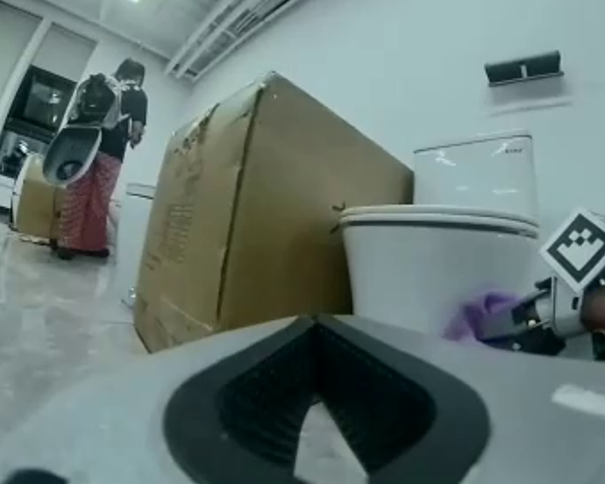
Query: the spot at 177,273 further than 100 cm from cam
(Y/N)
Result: N.
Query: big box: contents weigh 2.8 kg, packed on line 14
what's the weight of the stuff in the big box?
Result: The contents of the big box weigh 2.8 kg.
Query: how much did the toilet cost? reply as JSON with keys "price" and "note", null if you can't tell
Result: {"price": null, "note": "can't tell the price from the photo"}
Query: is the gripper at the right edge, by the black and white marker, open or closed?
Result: It looks closed, pinching the purple material.
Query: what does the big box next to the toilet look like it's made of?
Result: It looks like it's made of cardboard.
